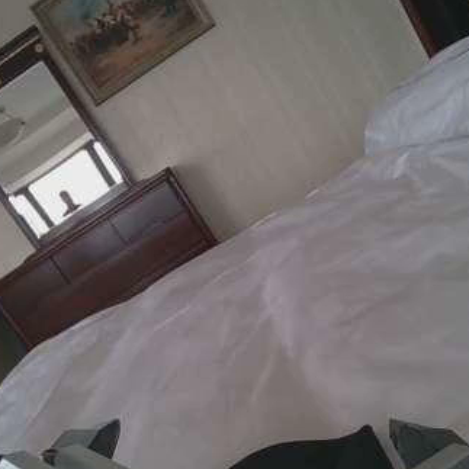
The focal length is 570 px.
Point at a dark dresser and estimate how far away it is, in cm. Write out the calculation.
Position in the image: (150, 230)
Endpoints: (7, 318), (191, 204)
Span in pixels = sqrt((191 - 7)^2 + (318 - 204)^2) = 216 px
Real span: about 112.2 cm
Depth = focal length * real span / span in pixels = 570 * 112.2 / 216 = 296.1 cm
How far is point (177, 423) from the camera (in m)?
0.536
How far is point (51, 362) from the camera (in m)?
1.233
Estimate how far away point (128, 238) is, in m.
2.895
